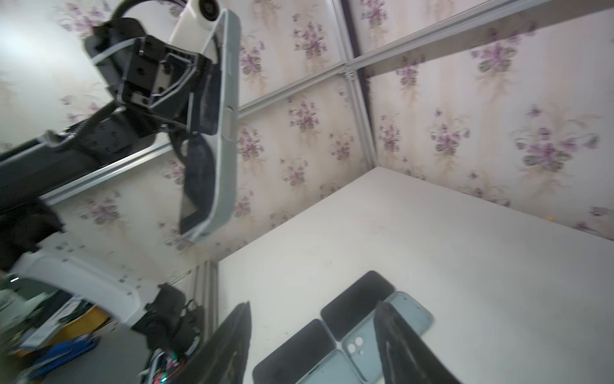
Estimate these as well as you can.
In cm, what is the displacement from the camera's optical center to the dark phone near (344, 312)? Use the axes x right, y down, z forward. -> (6.4, 22.4, 42.0)
